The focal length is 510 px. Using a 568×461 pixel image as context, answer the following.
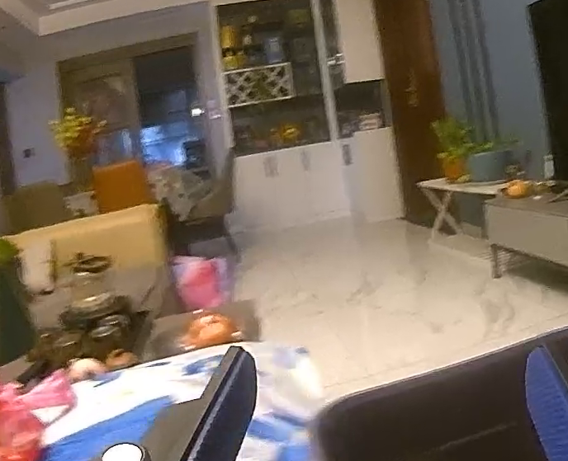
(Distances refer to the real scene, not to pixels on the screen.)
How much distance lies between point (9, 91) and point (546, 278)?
16.427 feet

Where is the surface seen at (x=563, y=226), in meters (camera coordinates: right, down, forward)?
(0.998, -0.016, 1.642)

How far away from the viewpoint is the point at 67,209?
116.09 inches

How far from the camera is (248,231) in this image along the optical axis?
4.955m

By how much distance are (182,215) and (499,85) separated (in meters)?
2.206

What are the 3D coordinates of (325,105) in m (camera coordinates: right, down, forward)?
(0.389, -1.228, 4.937)

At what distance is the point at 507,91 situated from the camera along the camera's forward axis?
248.8 centimetres

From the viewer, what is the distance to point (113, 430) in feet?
1.115

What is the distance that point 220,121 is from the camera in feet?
16.033

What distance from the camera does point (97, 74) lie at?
4.755 metres

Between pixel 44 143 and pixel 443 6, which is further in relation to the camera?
pixel 44 143

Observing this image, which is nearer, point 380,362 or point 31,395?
point 31,395

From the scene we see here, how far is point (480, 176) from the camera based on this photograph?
8.039ft

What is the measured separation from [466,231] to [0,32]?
170.65 inches

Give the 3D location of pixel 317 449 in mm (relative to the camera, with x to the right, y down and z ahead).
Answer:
(15, 123, 270)

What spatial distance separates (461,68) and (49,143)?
392.1 centimetres

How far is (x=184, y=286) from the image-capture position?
88.15 inches

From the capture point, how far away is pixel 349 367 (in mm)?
1710

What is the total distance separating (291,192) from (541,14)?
3.349 meters

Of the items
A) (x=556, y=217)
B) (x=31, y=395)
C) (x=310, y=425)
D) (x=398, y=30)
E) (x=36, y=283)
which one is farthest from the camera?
(x=398, y=30)

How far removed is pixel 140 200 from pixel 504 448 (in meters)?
3.027

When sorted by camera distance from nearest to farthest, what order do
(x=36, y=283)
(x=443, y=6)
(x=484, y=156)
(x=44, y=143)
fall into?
1. (x=36, y=283)
2. (x=484, y=156)
3. (x=443, y=6)
4. (x=44, y=143)

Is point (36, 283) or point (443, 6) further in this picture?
point (443, 6)
